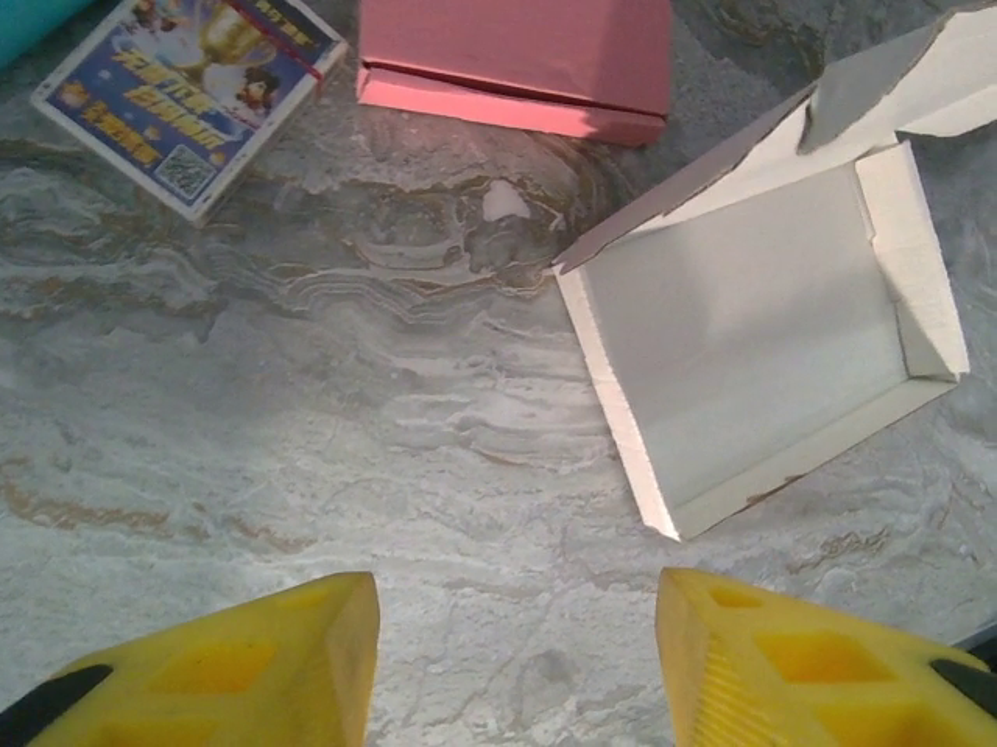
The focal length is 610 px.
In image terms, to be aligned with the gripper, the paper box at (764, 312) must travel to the left.
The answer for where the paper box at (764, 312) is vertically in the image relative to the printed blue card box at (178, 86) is down.
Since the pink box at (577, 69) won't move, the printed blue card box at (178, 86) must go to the right in the image to meet it.
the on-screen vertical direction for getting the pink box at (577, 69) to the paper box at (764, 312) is down
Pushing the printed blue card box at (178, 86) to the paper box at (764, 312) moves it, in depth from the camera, farther
